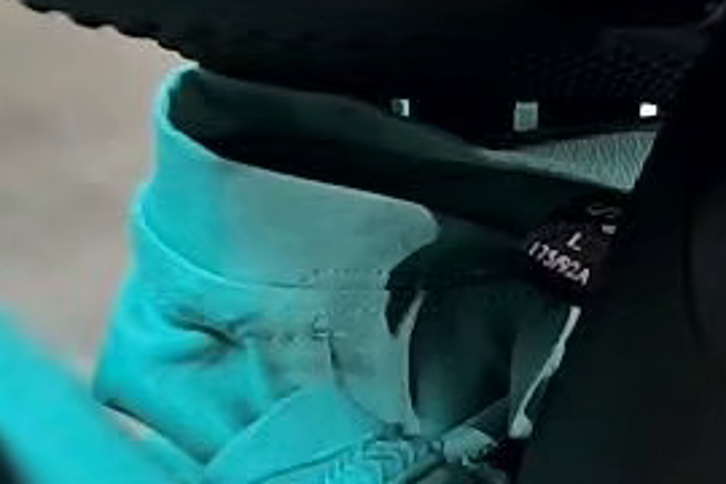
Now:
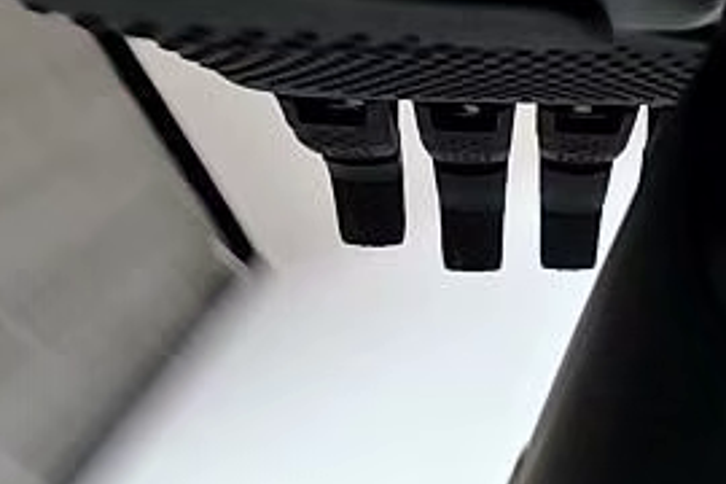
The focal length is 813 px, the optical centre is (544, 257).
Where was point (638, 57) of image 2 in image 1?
on the gripper
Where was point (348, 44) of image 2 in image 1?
on the gripper
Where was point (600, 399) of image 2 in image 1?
on the gripper
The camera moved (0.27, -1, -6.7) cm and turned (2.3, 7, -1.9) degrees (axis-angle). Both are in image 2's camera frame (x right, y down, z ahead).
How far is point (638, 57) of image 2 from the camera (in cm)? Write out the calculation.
Same point in image 1: it moves with the camera, so can't triangulate
Estimated depth ≈ 7.5 cm
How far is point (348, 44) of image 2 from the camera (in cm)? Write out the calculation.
Same point in image 1: it moves with the camera, so can't triangulate
Estimated depth ≈ 7.6 cm
